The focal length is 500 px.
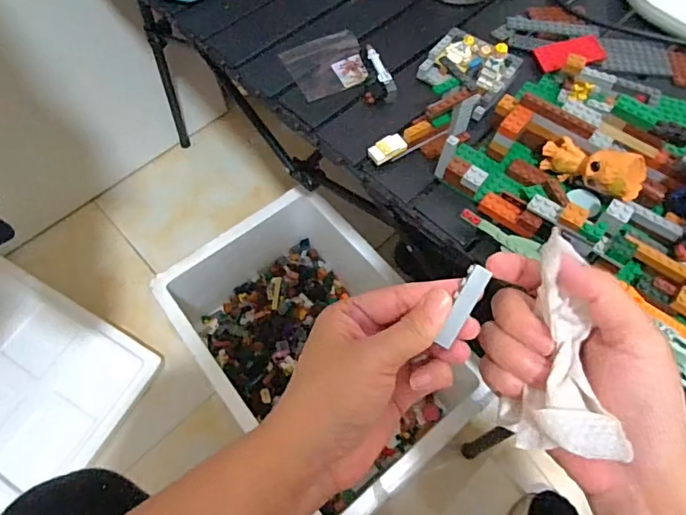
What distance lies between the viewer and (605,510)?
27.4 cm

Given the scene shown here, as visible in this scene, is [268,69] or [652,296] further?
[268,69]

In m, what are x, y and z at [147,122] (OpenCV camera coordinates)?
(-0.407, -0.280, 0.990)

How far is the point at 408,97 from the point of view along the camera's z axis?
50.0cm

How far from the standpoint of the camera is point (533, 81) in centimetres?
51.5

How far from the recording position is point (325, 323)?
0.956ft

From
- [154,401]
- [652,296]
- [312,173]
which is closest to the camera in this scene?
[652,296]

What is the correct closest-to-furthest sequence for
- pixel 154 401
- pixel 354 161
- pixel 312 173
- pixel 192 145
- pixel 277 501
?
pixel 277 501, pixel 354 161, pixel 312 173, pixel 154 401, pixel 192 145

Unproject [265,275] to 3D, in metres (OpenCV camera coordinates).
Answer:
(-0.138, 0.030, 0.869)

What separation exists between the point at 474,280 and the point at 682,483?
12.7 centimetres

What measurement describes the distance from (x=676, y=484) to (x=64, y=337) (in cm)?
84.4

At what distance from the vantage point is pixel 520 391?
28.5cm

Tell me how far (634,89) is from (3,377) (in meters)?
0.937

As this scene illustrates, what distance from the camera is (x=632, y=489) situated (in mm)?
261

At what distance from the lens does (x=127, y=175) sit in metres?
1.025

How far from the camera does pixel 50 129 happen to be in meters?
0.885

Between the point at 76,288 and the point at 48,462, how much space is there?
0.954ft

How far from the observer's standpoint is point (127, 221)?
3.182ft

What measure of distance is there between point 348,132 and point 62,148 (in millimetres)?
711

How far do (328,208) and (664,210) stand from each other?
1.433 ft

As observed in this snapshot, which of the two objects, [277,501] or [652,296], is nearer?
[277,501]

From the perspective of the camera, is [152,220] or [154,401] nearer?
[154,401]

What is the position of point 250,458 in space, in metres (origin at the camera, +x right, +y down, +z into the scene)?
(-0.046, 0.097, 0.249)
